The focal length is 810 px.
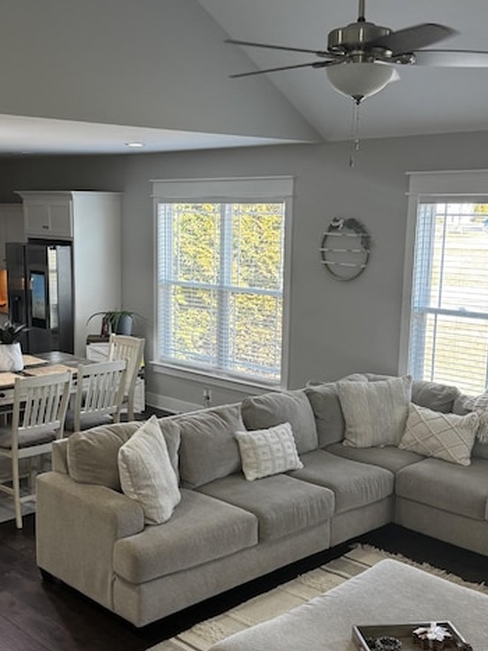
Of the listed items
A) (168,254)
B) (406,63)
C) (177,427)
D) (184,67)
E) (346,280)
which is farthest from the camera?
(168,254)

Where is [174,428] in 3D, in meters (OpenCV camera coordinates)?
(-0.39, 0.59, 4.58)

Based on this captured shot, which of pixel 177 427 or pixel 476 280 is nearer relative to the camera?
pixel 177 427

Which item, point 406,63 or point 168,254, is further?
point 168,254

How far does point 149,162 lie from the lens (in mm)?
8215

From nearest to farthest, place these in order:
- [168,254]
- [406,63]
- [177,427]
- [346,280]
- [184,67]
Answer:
[406,63]
[177,427]
[184,67]
[346,280]
[168,254]

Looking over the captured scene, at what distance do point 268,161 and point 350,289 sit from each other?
1.39 metres

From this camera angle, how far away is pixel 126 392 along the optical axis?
21.6ft

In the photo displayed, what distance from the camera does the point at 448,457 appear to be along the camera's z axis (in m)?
5.27

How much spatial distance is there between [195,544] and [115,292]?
506 centimetres

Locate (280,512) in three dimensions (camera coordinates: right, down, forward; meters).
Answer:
(0.20, 1.02, 4.39)

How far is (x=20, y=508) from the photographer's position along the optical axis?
5.37 metres

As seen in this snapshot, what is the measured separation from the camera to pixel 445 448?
5287 mm

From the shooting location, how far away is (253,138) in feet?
20.4

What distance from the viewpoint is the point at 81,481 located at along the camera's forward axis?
4.27 meters

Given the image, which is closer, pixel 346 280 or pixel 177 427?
pixel 177 427

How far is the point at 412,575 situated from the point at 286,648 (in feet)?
2.94

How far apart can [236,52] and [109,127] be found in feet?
3.86

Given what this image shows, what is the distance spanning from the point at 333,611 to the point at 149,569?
951 millimetres

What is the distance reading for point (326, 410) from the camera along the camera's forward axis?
5.53 meters

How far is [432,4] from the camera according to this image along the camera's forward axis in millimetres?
4563

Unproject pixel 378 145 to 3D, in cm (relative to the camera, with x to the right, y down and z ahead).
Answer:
(103, -138, 634)

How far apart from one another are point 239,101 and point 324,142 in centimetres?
101
